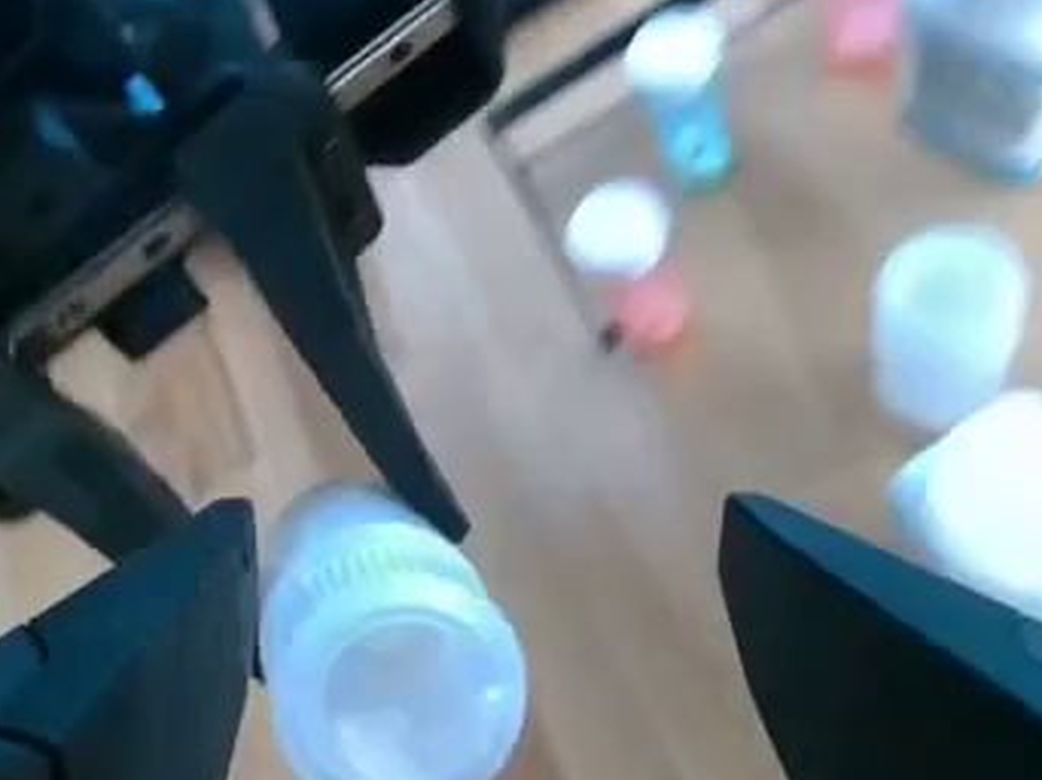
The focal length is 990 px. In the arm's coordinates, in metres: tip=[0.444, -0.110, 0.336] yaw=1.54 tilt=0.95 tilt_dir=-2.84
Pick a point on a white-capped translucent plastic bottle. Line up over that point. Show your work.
White-capped translucent plastic bottle: at (394, 659)
Spot straight below the gripper: (744, 763)
Error right in the image ~ -0.015 m
Error up in the image ~ -0.011 m (measured in the arm's xy plane; from this camera angle, the point appears above the landing spot)
Image right, in the arm's axes = (cos(yaw), sin(yaw)) = (cos(1.54), sin(1.54)) = (0.031, 1.000)
Image up, in the arm's axes = (-sin(yaw), cos(yaw)) = (-1.000, 0.031)
Move = error right * image right + error up * image up = -0.015 * (0.031, 1.000) + (-0.011) * (-1.000, 0.031) = (0.011, -0.015) m
Goal = tip + move = (0.444, -0.110) + (0.011, -0.015) = (0.455, -0.125) m
Length of the move = sqrt(0.011**2 + (-0.015)**2) = 0.019 m
Lined up before moving (within 0.02 m)? 0.019 < 0.02, so yes
